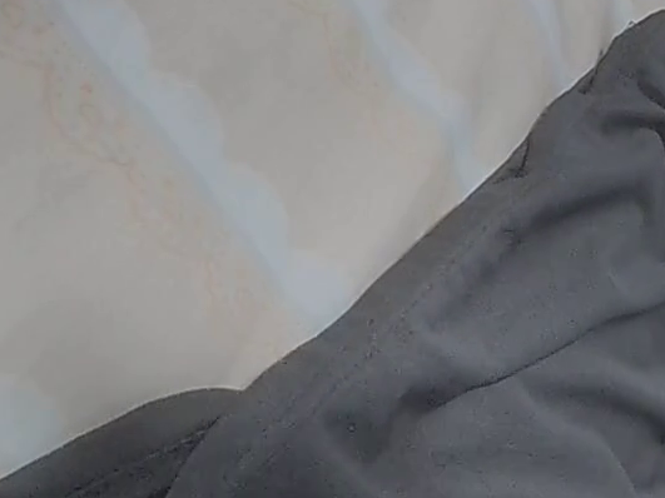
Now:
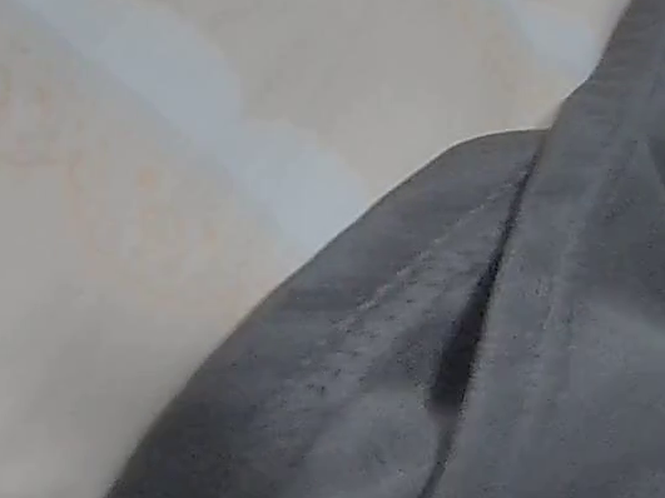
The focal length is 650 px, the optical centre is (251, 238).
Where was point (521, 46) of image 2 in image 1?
[263, 300]
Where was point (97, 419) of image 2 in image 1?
out of view
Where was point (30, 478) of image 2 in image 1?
out of view
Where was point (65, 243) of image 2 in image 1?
out of view
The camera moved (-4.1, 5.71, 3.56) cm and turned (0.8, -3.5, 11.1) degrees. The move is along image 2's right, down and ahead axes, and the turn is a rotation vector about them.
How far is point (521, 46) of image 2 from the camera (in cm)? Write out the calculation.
Match in image 1: (263, 300)
Lens distortion: too large to triangulate
Depth ≈ 12.9 cm
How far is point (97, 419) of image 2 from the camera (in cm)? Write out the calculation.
Match in image 1: out of view, so can't triangulate
Depth ≈ 8.2 cm
